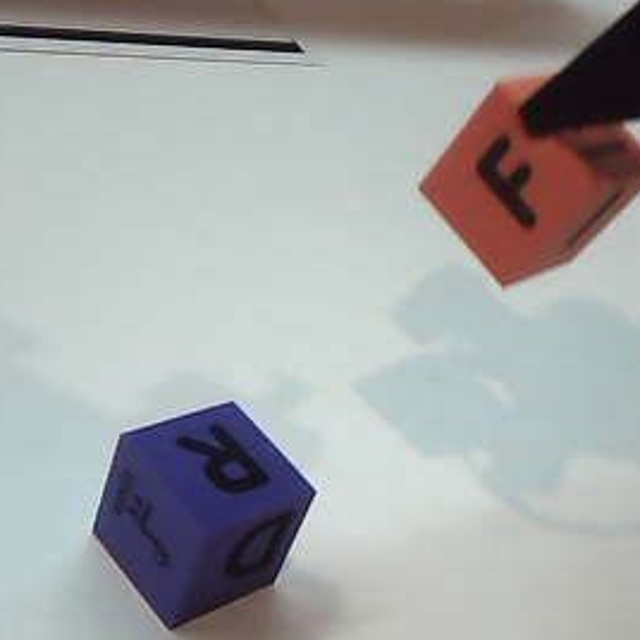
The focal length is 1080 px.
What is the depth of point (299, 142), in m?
0.676
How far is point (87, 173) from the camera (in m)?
0.571
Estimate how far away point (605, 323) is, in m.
0.639
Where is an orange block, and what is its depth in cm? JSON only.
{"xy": [538, 175], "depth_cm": 36.0}
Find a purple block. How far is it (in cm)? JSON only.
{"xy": [204, 509], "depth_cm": 35.4}
